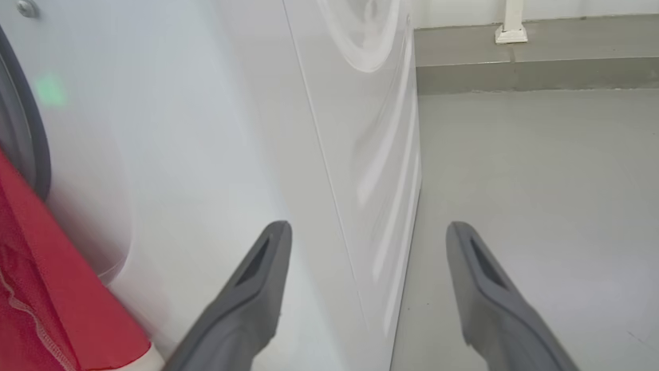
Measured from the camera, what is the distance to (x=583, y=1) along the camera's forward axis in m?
1.076

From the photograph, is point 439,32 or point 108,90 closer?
point 108,90

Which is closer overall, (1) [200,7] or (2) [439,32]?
(1) [200,7]

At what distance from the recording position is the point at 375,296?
14.99 inches

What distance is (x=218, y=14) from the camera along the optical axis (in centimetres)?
14.1

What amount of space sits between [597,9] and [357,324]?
122.9 cm

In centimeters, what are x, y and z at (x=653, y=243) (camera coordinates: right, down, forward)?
(49.2, 8.8, 55.0)

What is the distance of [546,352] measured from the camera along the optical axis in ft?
0.208

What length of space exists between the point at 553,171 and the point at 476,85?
1.179 feet

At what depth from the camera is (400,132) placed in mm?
503

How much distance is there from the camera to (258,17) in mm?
164

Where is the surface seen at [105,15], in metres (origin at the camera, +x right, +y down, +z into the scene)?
(-0.082, -0.062, 0.150)

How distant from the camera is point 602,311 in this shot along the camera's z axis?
0.486 metres

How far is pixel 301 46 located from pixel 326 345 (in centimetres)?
20.2

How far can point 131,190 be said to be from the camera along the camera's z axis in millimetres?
216

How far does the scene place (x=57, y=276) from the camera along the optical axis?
0.282 meters

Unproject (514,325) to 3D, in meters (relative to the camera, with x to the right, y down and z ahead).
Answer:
(0.035, 0.026, 0.070)

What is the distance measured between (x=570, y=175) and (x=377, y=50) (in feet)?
1.753

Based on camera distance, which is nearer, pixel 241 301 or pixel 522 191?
pixel 241 301

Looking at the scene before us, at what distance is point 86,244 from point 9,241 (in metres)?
0.047

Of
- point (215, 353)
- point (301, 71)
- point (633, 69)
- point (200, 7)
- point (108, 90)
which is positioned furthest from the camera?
point (633, 69)

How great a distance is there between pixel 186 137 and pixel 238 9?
0.060 m

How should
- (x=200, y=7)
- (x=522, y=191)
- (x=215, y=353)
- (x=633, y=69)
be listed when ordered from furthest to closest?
1. (x=633, y=69)
2. (x=522, y=191)
3. (x=200, y=7)
4. (x=215, y=353)
